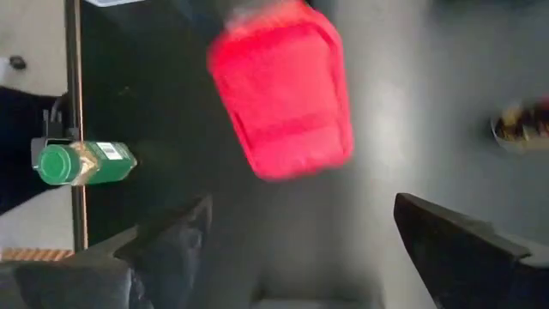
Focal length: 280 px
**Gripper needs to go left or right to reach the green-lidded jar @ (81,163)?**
Aligning the TCP with the green-lidded jar @ (81,163) requires a shift to the left.

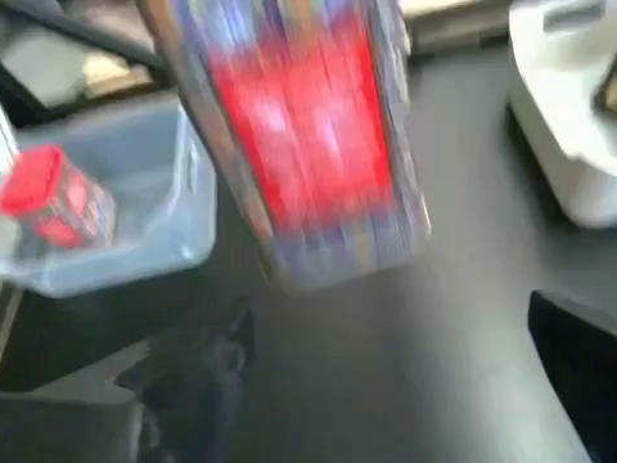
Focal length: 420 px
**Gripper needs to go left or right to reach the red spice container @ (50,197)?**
Aligning the TCP with the red spice container @ (50,197) requires a shift to the left.

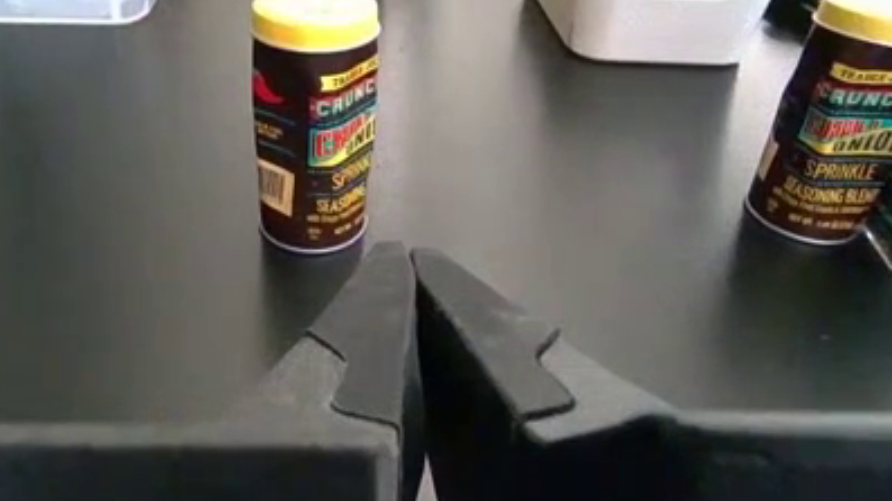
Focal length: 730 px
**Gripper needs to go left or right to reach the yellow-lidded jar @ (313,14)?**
Aligning the TCP with the yellow-lidded jar @ (313,14) requires a shift to the left.

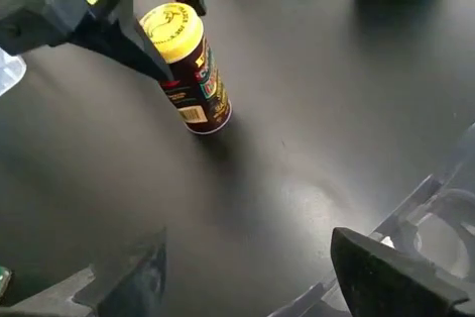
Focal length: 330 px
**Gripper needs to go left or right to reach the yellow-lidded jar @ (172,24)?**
Aligning the TCP with the yellow-lidded jar @ (172,24) requires a shift to the left.

